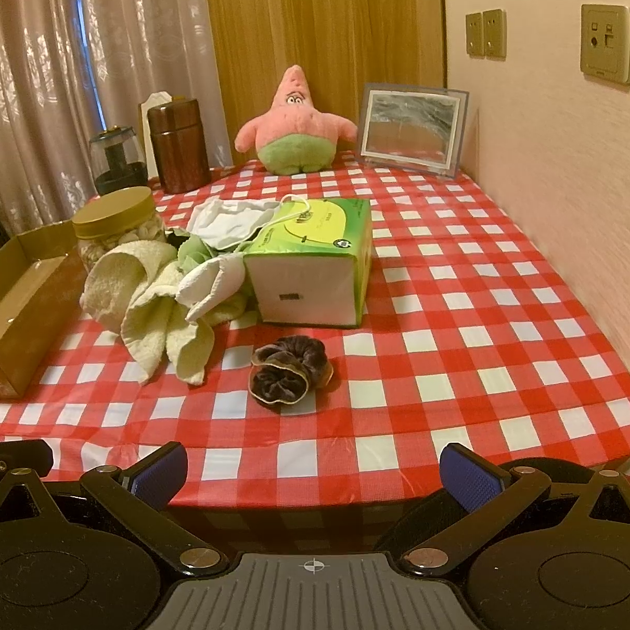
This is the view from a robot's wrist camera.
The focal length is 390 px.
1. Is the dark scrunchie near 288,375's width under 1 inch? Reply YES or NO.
NO
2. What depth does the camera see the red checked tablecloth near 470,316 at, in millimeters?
354
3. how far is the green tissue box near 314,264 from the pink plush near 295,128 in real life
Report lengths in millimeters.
470
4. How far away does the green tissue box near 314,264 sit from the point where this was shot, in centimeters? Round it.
31
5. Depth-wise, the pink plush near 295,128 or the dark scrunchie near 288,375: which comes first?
dark scrunchie
